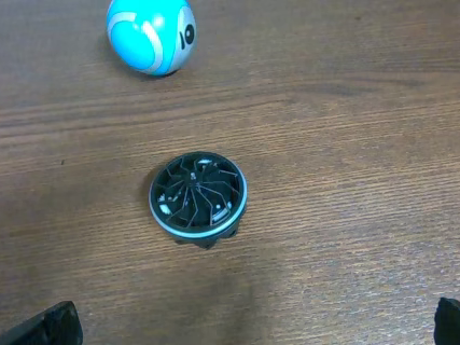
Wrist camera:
To put the blue ball at the image centre by sliding the object itself, should it move left or right?
Answer:
Right
Cutting the print down the middle and keeping only the right piece, would you still have most of the blue ball?
Answer:
No
Trimming the image from the bottom edge upward, which of the blue ball or the black finned disc stays visible longer?
Answer:
The blue ball
